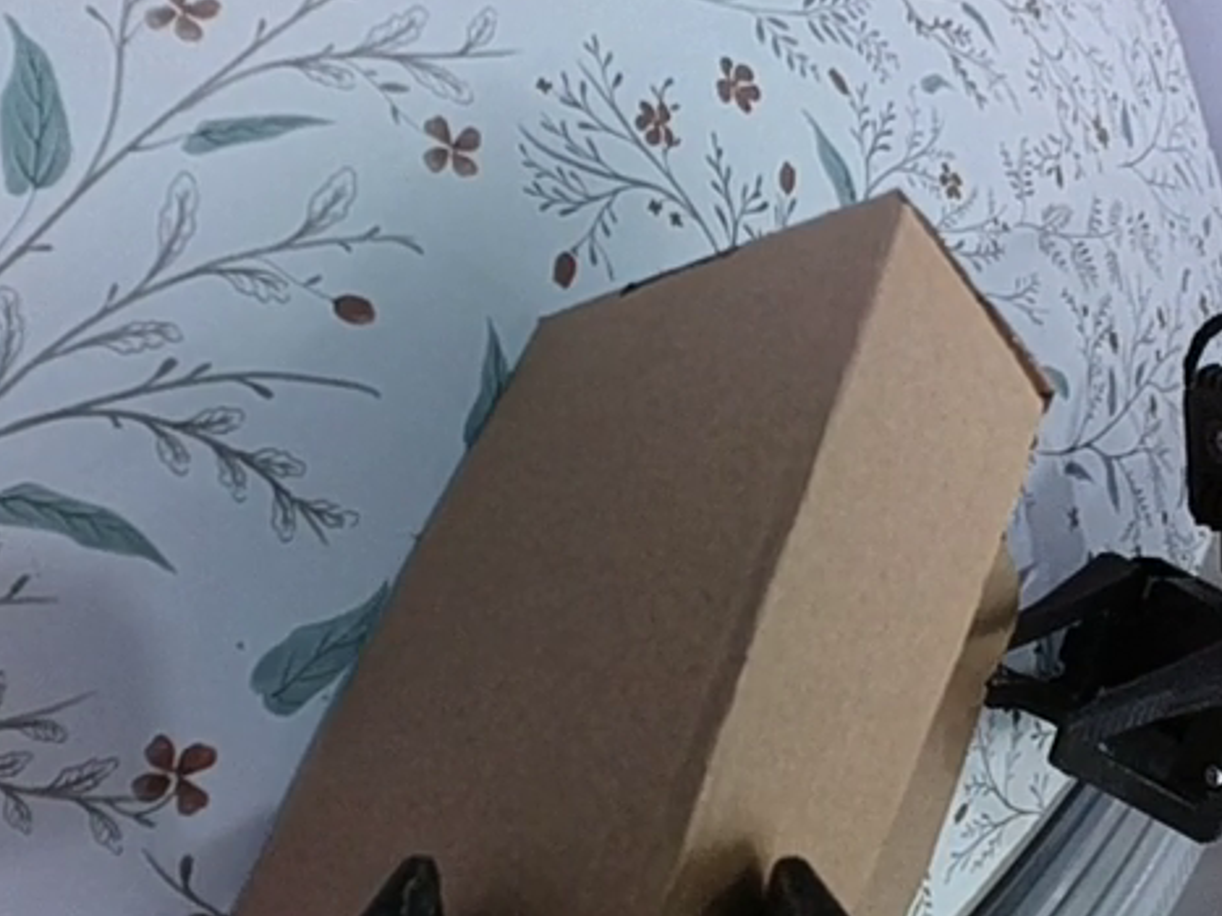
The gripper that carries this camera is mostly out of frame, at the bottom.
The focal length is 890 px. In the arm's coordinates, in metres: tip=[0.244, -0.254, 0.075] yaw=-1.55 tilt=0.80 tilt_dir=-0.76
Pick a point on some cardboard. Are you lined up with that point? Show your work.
Cardboard: at (665, 652)
Where the gripper would land if lowered vertically: (604, 904)
Gap right in the image ≈ 0.008 m
Gap up in the image ≈ 0.029 m
Image right, in the arm's axes = (cos(yaw), sin(yaw)) = (cos(-1.55), sin(-1.55)) = (0.021, -1.000)
Image up, in the arm's axes = (-sin(yaw), cos(yaw)) = (1.000, 0.021)
Move = gap right × image right + gap up × image up = 0.008 × (0.021, -1.000) + 0.029 × (1.000, 0.021) = (0.029, -0.007) m
Target = tip + move = (0.244, -0.254) + (0.029, -0.007) = (0.273, -0.261) m
Length of the move = √(0.029² + (-0.007)²) = 0.030 m
Lined up (within 0.02 m)? 0.030 ≥ 0.02, so no
